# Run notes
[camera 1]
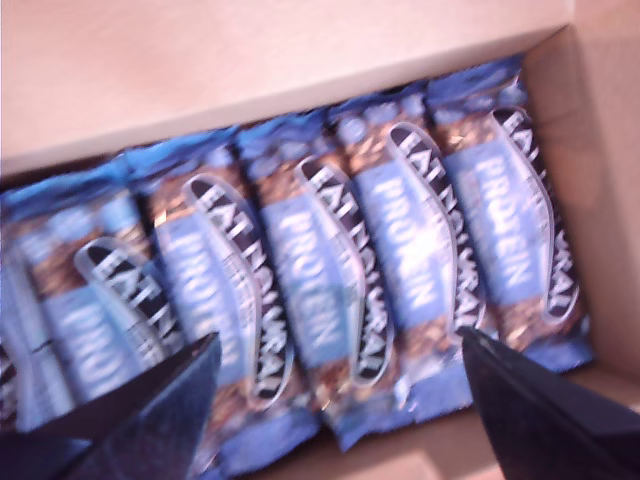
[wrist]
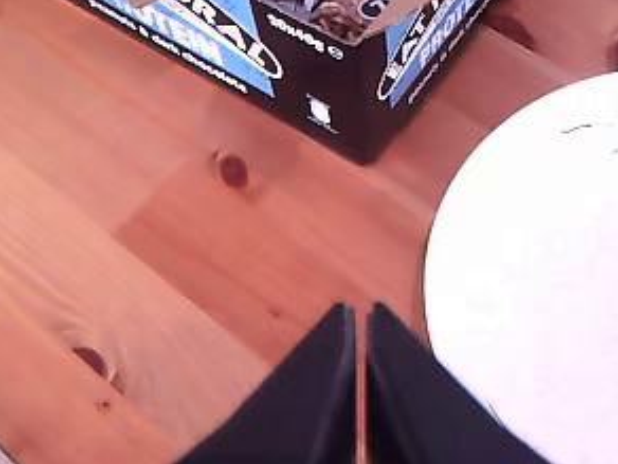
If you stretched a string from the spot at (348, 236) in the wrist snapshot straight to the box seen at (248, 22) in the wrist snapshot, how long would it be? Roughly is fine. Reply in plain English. Approximately 10 centimeters.
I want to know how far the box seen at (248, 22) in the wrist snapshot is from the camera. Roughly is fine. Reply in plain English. Depth: 36 centimeters.
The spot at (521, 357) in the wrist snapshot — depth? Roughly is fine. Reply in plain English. Looks like 36 centimeters.
